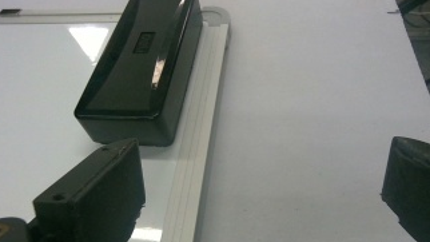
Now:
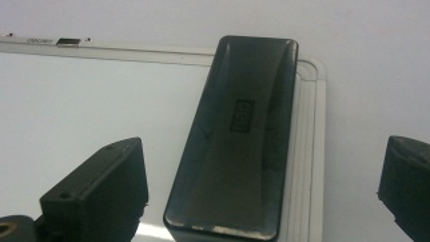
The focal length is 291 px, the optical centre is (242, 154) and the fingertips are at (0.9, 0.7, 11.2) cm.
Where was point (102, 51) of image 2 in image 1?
[40, 17]
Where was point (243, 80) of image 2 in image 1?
[148, 18]
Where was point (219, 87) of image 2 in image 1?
[128, 25]
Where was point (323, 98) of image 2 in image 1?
[224, 36]
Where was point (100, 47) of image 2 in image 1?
[39, 14]
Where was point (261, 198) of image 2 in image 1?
[150, 92]
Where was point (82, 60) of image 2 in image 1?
[22, 26]
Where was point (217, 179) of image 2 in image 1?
[118, 84]
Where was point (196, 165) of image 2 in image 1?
[103, 76]
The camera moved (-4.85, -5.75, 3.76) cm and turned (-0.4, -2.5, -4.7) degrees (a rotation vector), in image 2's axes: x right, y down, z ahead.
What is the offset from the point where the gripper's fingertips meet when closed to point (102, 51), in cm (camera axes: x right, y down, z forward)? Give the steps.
Same point in image 1: (40, 17)
Lens distortion: small
Without the rotation = (40, 17) rotated by (0.4, 2.5, 4.7) degrees = (69, 3)
Disparity in y = 3 - 51 = -48 px
Pixels from centre = 3 - 154 = -151 px
Depth = (focal length × move down - pixels from centre × move ahead) / disparity = (291 × (-5.75) - (-151) × 3.76) / (-48) = (-1673.25 - (-567.76)) / (-48) = -1105.49 / (-48) = 23.0 cm
Right of the camera = (x - centre x) × depth / focal length = (102 - 242) × 23.0 / 291 = -11.1 cm
Down from the camera = (y - centre y) × depth / focal length = (51 - 154) × 23.0 / 291 = -8.1 cm
From the fingertips = (right, down, depth) - fingertips = (-11.1, -8.1, 23.0) - (0.9, 0.7, 11.2) = (-12.0, -8.8, 11.8) cm
Between the fingers? no
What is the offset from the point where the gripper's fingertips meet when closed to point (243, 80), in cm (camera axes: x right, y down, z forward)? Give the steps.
Same point in image 1: (148, 18)
Lens distortion: small
Without the rotation = (148, 18) rotated by (0.4, 2.5, 4.7) degrees = (173, 11)
Disparity in x = 173 - 243 = -70 px
Pixels from centre = 173 - 242 = -69 px
Depth = (focal length × move right - pixels from centre × move ahead) / disparity = (291 × (-4.85) - (-69) × 3.76) / (-70) = (-1411.35 - (-259.44)) / (-70) = -1151.91 / (-70) = 16.5 cm
Right of the camera = (x - centre x) × depth / focal length = (243 - 242) × 16.5 / 291 = 0.1 cm
Down from the camera = (y - centre y) × depth / focal length = (80 - 154) × 16.5 / 291 = -4.2 cm
From the fingertips = (right, down, depth) - fingertips = (0.1, -4.2, 16.5) - (0.9, 0.7, 11.2) = (-0.8, -4.9, 5.3) cm
Between the fingers? no
